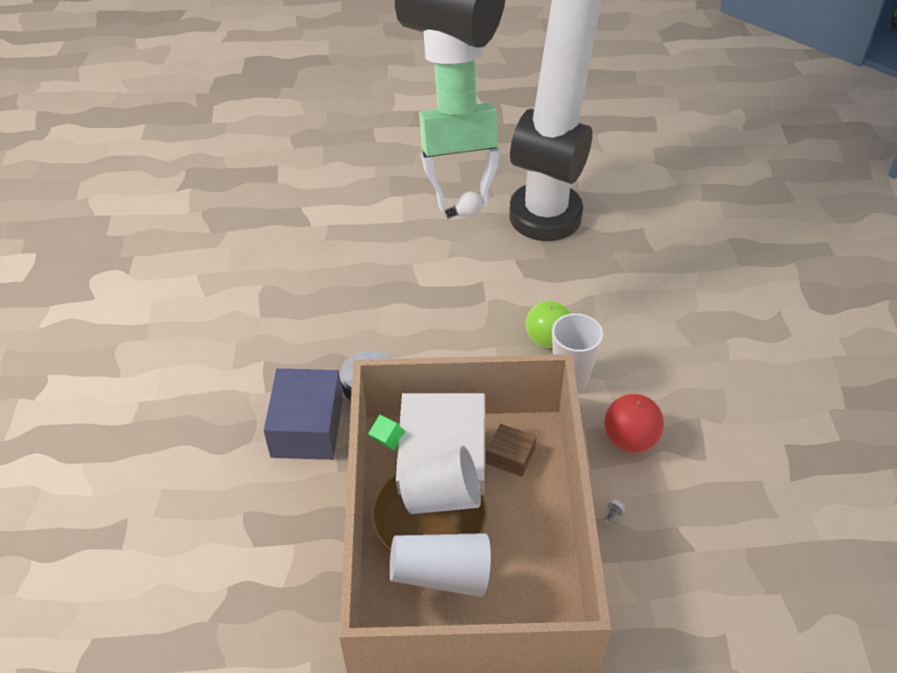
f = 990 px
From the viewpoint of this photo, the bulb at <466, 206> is 1.3 meters away.
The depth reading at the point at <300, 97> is 2.0 meters.
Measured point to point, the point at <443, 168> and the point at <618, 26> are 0.6 meters apart.
